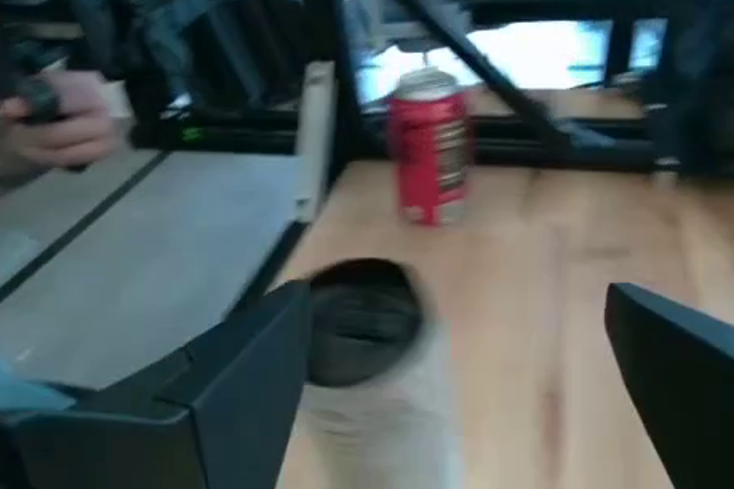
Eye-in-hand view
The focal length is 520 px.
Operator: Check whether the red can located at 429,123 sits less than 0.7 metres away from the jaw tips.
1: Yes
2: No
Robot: 1
